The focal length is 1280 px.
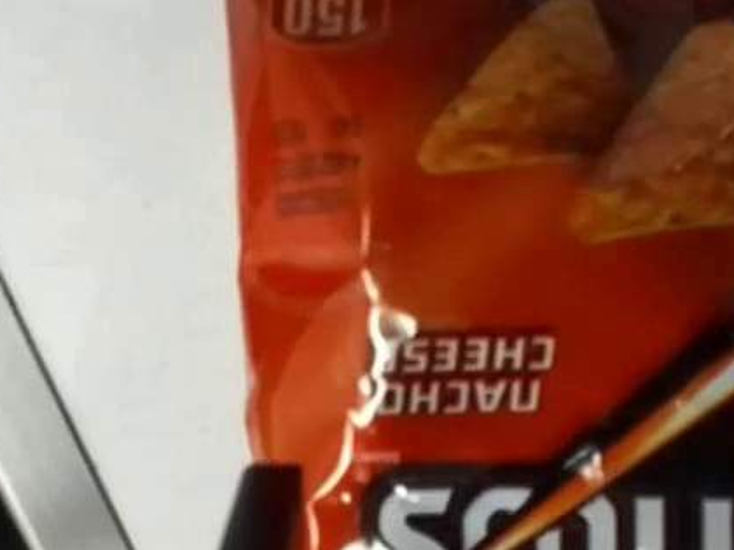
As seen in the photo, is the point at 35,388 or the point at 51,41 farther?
the point at 35,388

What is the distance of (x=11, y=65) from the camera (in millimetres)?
213

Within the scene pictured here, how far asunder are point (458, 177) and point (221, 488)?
95 mm

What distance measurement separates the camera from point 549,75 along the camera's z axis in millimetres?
186

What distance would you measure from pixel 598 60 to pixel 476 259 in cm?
3.6

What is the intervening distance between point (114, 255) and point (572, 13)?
0.291 ft

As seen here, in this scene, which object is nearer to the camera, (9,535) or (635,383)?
(635,383)

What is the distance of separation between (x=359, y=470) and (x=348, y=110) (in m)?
0.051

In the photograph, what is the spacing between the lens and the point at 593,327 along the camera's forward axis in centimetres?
17.5

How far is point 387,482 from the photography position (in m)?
0.182

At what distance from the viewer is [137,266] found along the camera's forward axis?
22.7cm

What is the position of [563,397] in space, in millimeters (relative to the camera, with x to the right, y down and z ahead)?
(27, 17, 176)

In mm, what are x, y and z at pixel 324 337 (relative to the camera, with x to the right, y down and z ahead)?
(-6, 9, 186)

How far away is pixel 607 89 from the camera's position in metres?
0.187

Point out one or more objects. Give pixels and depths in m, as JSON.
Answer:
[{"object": "packet", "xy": [568, 255], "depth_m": 0.176}]

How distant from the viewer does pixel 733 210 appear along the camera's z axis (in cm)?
17.8

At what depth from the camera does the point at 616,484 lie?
0.174 meters

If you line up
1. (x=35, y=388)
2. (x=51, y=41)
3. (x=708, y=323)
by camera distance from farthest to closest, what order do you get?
(x=35, y=388) > (x=51, y=41) > (x=708, y=323)
